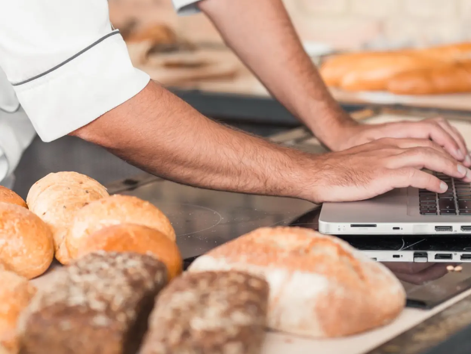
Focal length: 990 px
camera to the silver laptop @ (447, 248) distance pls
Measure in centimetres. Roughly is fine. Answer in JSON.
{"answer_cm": 99}
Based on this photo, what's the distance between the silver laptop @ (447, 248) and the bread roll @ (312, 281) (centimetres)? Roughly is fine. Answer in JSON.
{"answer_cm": 21}
